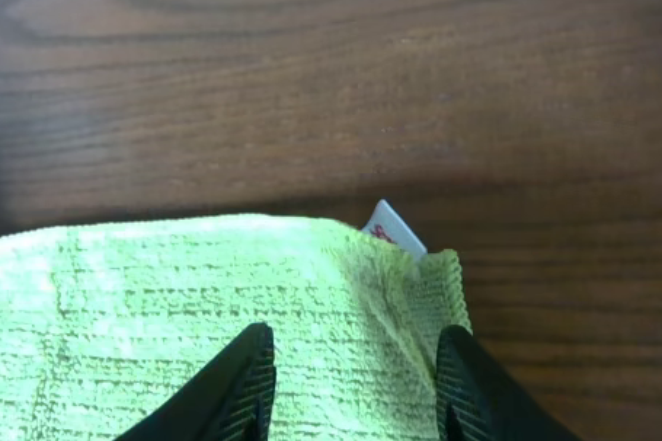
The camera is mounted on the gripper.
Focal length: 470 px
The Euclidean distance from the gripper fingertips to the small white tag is 56 mm.
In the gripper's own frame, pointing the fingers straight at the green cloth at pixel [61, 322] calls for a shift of 107 mm left and 45 mm down.
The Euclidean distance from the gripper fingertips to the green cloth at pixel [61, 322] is 132 mm.
